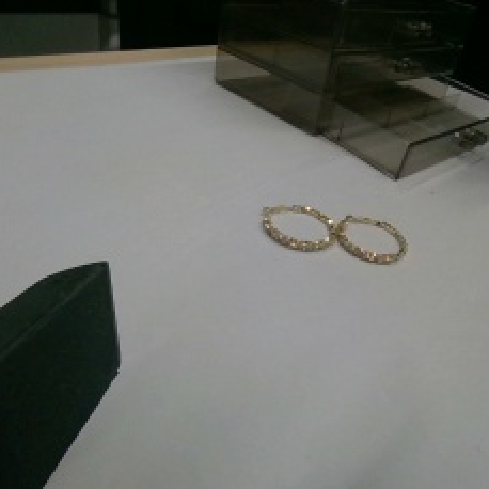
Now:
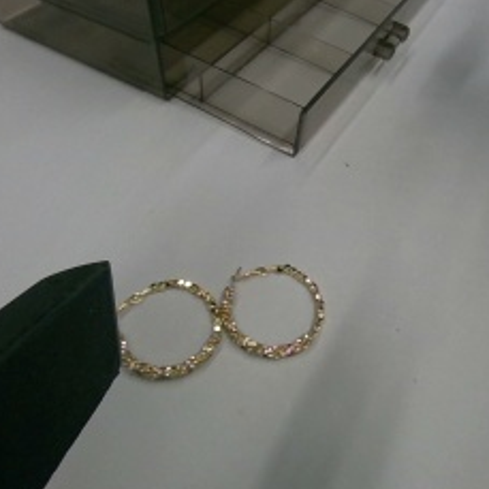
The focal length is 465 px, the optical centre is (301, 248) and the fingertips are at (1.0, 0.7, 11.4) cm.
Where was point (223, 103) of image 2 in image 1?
[353, 145]
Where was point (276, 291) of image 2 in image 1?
[374, 233]
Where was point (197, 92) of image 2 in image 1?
[336, 136]
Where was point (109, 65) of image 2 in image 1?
[282, 112]
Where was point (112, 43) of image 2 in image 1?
[290, 101]
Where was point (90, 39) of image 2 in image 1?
[276, 97]
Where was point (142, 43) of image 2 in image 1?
[314, 95]
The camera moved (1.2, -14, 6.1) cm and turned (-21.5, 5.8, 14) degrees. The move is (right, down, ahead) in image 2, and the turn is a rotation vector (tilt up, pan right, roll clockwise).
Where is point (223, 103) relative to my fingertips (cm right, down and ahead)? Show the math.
Same point in image 1: (353, 145)
Lens distortion: small
Without the rotation = (353, 145) rotated by (21.5, -5.8, -14) degrees = (256, -69)
Shift in y = -69 - 103 = -172 px
Pixels from centre = -69 - 248 = -317 px
Depth = (focal length · move down - pixels from centre · move ahead) / shift = (465 · (-14) - (-317) · 6.1) / (-172) = (-6510 - (-1933.7)) / (-172) = -4576.3 / (-172) = 26.6 cm
Right of the camera = (x - centre x) · depth / focal length = (223 - 301) · 26.6 / 465 = -4.5 cm
Down from the camera = (y - centre y) · depth / focal length = (103 - 248) · 26.6 / 465 = -8.3 cm
Offset = (right, down, depth) - fingertips = (-4.5, -8.3, 26.6) - (1.0, 0.7, 11.4) = (-5.5, -9.0, 15.2) cm
Would closing now pinch that exact spot? no
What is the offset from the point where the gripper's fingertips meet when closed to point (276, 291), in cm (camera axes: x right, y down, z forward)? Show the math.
Same point in image 1: (374, 233)
Lens distortion: small
Without the rotation = (374, 233) rotated by (21.5, -5.8, -14) degrees = (302, 37)
Shift in y = 37 - 291 = -254 px
Pixels from centre = 37 - 248 = -211 px
Depth = (focal length · move down - pixels from centre · move ahead) / shift = (465 · (-14) - (-211) · 6.1) / (-254) = (-6510 - (-1287.1)) / (-254) = -5222.9 / (-254) = 20.6 cm
Right of the camera = (x - centre x) · depth / focal length = (276 - 301) · 20.6 / 465 = -1.1 cm
Down from the camera = (y - centre y) · depth / focal length = (291 - 248) · 20.6 / 465 = 1.9 cm
Offset = (right, down, depth) - fingertips = (-1.1, 1.9, 20.6) - (1.0, 0.7, 11.4) = (-2.1, 1.2, 9.2) cm
Would closing now pinch that exact spot? no
